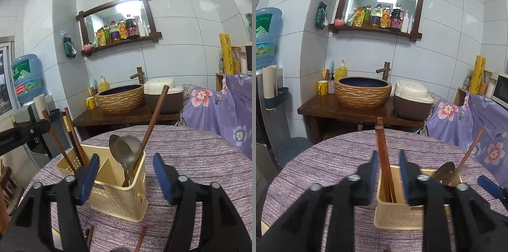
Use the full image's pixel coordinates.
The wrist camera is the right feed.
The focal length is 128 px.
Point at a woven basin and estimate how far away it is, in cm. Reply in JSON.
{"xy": [363, 91], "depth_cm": 67.1}
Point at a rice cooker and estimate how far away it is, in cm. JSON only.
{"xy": [412, 100], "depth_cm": 64.8}
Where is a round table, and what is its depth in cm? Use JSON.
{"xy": [325, 164], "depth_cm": 34.8}
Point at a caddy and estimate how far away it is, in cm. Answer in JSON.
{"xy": [399, 214], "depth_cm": 16.0}
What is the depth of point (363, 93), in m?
0.677
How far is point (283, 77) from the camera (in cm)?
59.5
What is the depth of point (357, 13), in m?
0.712
